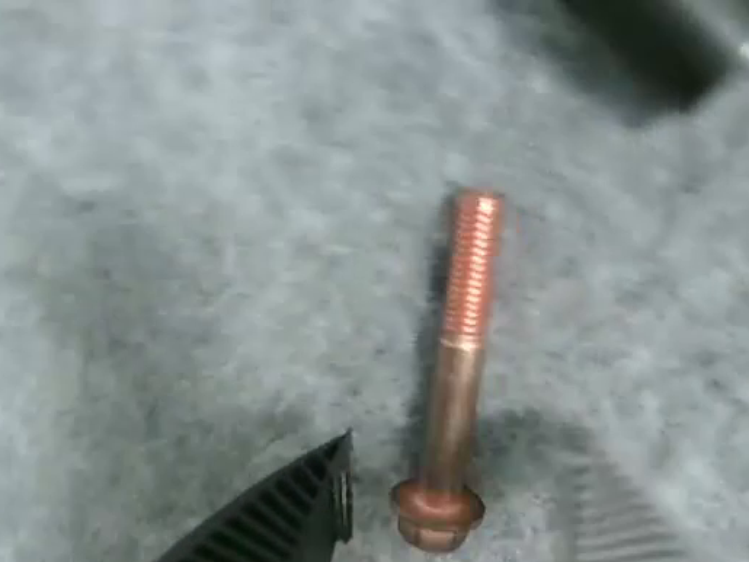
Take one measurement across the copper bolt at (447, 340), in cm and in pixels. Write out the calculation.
Real span ≈ 7.6 cm
Edges: (434, 551), (457, 196)
Span in pixels = sqrt((457 - 434)^2 + (551 - 196)^2) = 356 px
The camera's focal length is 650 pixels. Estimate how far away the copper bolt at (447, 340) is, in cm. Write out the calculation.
Distance from the camera = focal length * real span / span in pixels = 650 * 7.6 / 356 = 13.9 cm
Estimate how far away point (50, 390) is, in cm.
18.1
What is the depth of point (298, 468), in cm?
11.9
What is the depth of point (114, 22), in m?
0.141
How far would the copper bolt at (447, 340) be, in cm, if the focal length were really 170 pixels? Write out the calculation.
Distance from the camera = focal length * real span / span in pixels = 170 * 7.6 / 356 = 3.6 cm
